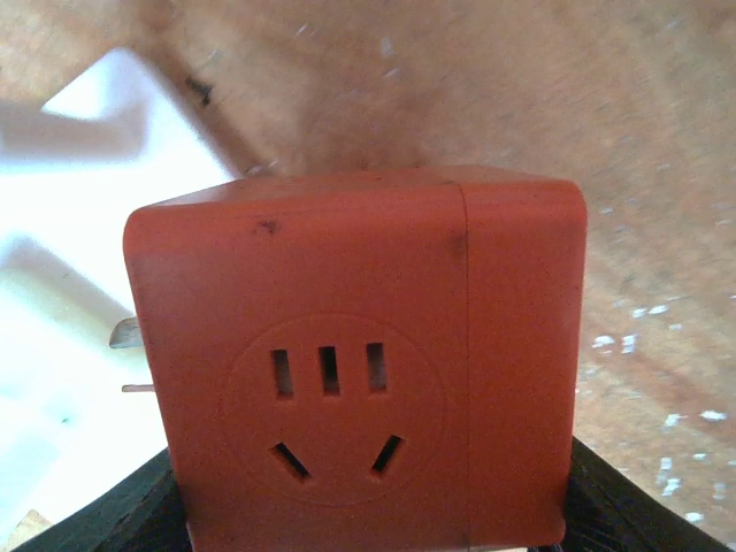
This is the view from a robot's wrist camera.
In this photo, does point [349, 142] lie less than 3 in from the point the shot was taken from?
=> No
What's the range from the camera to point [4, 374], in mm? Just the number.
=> 116
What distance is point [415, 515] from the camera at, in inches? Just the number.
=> 2.7
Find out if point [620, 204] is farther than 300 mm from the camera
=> No
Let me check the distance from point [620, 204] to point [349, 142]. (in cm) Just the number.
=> 9.7
